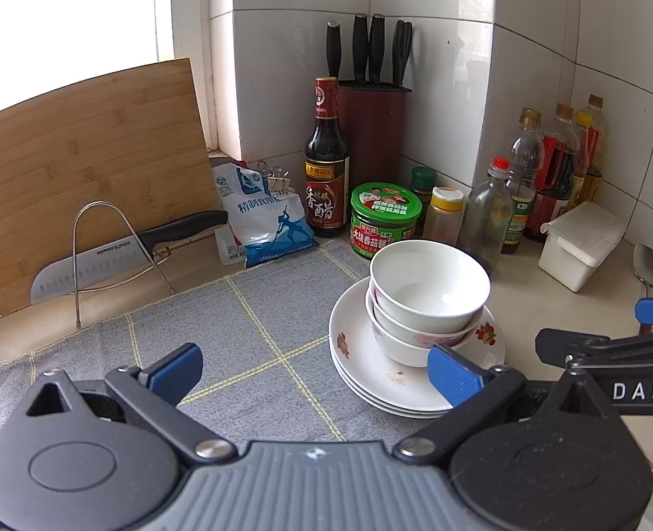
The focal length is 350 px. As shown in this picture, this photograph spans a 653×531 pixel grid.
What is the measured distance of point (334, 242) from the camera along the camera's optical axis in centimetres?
51.7

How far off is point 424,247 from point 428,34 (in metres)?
0.34

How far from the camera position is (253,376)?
0.32m

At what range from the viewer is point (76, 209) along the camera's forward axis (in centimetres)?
33.1

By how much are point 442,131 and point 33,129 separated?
55.3 centimetres

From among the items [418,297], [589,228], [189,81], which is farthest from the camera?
[589,228]

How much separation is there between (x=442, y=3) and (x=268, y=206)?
396 millimetres

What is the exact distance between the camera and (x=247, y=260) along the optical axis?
1.516ft

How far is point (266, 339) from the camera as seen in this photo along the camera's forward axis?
364 millimetres

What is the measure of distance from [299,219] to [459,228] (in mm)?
231

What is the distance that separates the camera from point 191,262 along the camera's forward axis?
466 millimetres

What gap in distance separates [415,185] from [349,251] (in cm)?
14.2

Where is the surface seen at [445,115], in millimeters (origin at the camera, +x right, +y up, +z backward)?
(176, 220, -454)

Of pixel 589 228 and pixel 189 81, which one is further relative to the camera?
pixel 589 228

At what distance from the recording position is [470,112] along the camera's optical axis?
417 mm

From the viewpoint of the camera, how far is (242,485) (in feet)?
0.16

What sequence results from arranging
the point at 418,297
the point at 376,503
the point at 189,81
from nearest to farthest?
1. the point at 376,503
2. the point at 418,297
3. the point at 189,81

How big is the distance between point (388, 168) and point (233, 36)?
31.2 centimetres

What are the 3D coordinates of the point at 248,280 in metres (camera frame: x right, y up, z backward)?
(-0.101, -0.019, -0.444)

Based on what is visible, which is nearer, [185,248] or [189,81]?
[189,81]

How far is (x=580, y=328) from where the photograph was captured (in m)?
0.37

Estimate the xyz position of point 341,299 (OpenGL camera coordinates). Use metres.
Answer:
(0.015, -0.034, -0.340)
